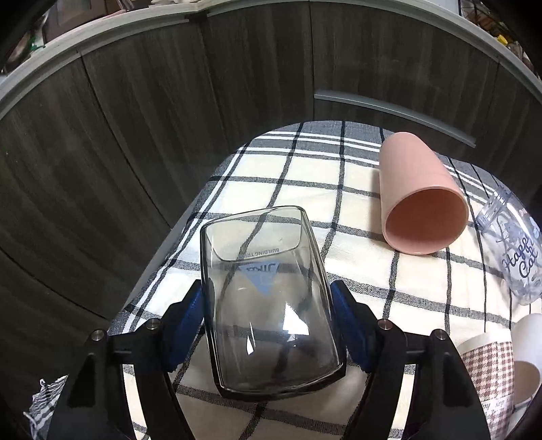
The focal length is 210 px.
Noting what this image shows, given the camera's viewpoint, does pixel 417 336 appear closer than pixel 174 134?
Yes

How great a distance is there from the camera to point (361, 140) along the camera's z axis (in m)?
0.26

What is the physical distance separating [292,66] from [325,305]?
2.249 ft

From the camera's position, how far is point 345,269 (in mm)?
149

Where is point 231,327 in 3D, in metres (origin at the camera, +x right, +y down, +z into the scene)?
(-0.019, 0.048, 0.094)

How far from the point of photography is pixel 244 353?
8.6 cm

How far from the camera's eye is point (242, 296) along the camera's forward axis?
104 millimetres

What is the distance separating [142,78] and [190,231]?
1.726 feet

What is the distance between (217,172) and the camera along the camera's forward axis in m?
0.24

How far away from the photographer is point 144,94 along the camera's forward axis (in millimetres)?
405

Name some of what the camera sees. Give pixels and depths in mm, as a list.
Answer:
- pink cup [420,196]: 143 mm

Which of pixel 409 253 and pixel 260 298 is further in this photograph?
pixel 409 253

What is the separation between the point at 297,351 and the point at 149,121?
0.64 m

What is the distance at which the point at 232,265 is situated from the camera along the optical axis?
11.5cm

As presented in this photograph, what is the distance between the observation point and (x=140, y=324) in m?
0.13

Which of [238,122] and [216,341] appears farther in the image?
[238,122]

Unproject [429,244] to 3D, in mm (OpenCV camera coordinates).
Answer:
(140, 13, 141)

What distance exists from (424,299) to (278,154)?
0.724 ft
